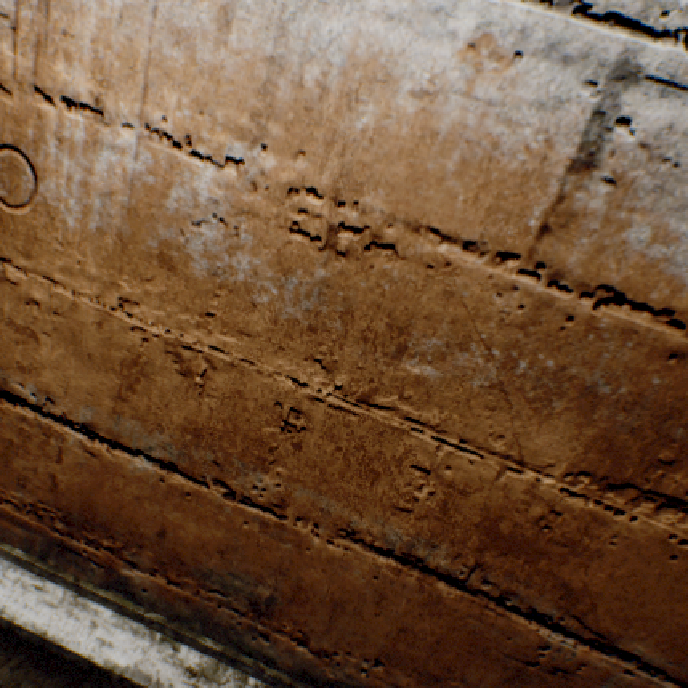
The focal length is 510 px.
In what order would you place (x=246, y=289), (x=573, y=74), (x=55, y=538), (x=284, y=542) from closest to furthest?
(x=573, y=74) → (x=246, y=289) → (x=284, y=542) → (x=55, y=538)

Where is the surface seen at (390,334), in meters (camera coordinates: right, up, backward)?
(0.08, 0.01, -0.94)

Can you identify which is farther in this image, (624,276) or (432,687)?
(432,687)

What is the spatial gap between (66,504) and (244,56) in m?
1.06

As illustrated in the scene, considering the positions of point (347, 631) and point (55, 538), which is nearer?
point (347, 631)

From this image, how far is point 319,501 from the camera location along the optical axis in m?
1.06

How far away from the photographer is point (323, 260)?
3.08ft

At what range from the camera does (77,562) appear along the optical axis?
1.26 metres

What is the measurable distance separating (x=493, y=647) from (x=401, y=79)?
3.61ft

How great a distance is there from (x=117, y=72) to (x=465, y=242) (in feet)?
2.20

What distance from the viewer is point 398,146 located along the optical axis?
0.87m

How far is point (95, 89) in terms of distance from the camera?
37.8 inches

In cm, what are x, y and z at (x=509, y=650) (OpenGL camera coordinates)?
(35, -66, -104)

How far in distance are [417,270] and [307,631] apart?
869 millimetres

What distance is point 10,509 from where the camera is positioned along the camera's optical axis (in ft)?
4.15

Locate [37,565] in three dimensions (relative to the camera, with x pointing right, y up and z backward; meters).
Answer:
(-0.81, -0.58, -1.27)

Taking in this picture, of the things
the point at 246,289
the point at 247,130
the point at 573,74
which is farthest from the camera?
the point at 246,289

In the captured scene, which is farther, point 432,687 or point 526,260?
point 432,687

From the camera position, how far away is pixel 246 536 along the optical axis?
3.68ft

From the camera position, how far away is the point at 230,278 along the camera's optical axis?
0.99 m

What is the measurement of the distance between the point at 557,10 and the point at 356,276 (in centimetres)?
46

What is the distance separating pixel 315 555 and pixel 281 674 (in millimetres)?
379

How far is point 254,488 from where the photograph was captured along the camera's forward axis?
1.09m
